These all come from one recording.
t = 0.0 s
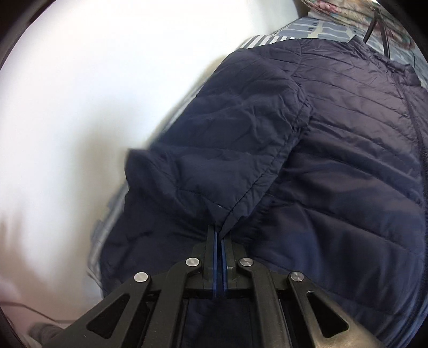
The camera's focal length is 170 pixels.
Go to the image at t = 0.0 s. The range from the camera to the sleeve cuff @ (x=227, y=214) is 11.1cm.
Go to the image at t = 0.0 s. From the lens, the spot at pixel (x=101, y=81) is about 12.6cm away.
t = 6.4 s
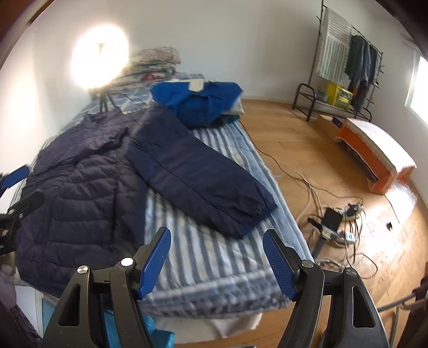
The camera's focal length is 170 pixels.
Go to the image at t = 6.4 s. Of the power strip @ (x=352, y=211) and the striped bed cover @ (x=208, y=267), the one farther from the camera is the power strip.
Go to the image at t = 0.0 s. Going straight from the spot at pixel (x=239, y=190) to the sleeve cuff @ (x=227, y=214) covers 1.9cm.
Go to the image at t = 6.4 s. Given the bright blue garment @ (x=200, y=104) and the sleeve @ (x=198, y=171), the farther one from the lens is the bright blue garment.
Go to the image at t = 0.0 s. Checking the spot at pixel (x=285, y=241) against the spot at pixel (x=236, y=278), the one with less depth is the spot at pixel (x=236, y=278).
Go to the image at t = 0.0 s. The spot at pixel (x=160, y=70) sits 18.0cm from the camera.
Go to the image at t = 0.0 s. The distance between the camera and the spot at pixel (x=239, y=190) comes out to 11.6cm.
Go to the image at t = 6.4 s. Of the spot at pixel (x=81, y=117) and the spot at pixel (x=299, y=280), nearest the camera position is the spot at pixel (x=299, y=280).
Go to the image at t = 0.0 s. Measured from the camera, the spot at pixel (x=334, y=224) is 11.3cm away.
